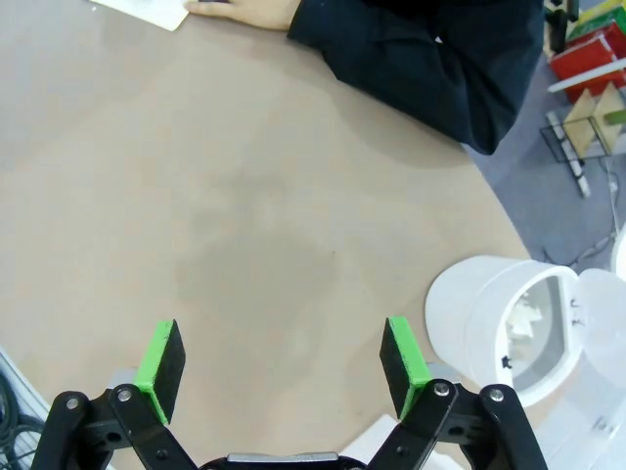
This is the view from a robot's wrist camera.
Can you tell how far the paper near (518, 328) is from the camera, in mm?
297 mm

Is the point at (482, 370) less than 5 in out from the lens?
no

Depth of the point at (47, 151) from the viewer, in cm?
30.6 cm

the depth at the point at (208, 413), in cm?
35.8 cm

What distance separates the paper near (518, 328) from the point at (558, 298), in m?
0.063 m

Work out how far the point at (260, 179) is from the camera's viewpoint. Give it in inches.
13.9 in

